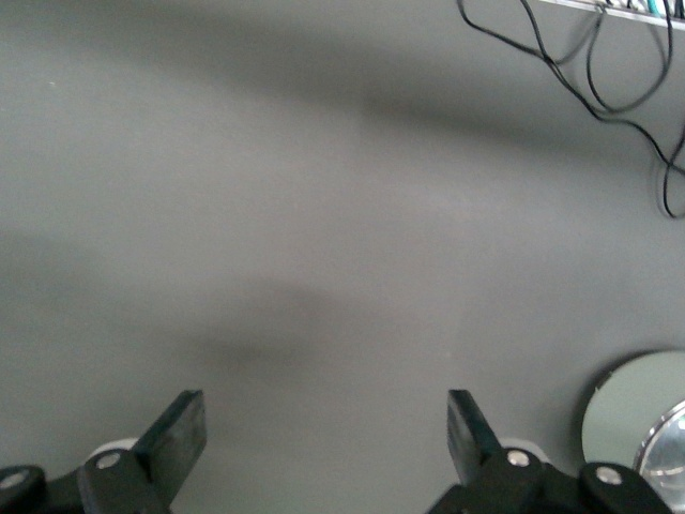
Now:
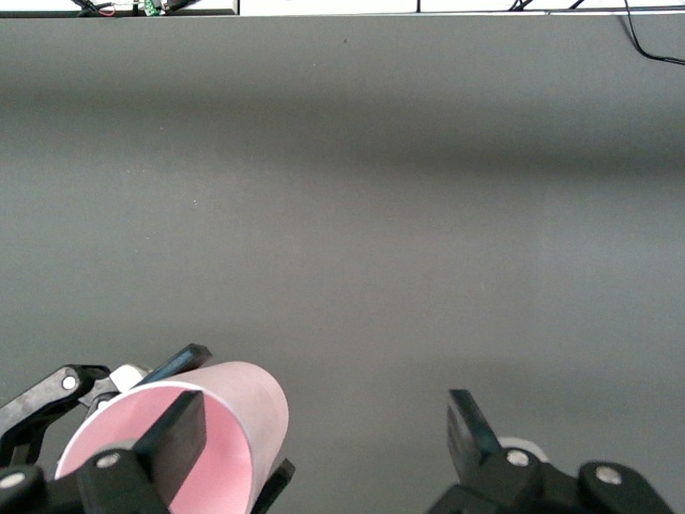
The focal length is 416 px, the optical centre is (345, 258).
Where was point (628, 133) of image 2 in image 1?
[441, 90]
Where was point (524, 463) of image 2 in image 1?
on the gripper
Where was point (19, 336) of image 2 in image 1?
out of view
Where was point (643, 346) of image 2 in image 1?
[422, 280]
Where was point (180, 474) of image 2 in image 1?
on the gripper
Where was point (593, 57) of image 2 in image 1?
[423, 16]
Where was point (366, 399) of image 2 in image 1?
[181, 288]
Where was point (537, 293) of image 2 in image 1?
[340, 219]
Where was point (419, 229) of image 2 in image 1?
[247, 144]
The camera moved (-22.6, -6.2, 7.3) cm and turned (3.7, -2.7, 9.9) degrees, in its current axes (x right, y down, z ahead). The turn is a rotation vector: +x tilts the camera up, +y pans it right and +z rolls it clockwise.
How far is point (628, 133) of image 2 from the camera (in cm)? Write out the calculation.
Same point in image 1: (441, 90)
Lens distortion: small
Without the rotation = (441, 90) rotated by (-3.7, 2.7, -9.9) degrees = (431, 104)
Shift in x = 431 − 628 = -197 px
Pixels from centre = 431 − 345 = 86 px
Depth = (focal length × move right − pixels from centre × move ahead) / shift = (416 × (-22.6) − 86 × 7.3) / (-197) = (-9401.6 − 627.8) / (-197) = -10029.4 / (-197) = 50.9 cm
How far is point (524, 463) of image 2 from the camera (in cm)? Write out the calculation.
Same point in image 1: it moves with the camera, so can't triangulate
Estimated depth ≈ 10.1 cm
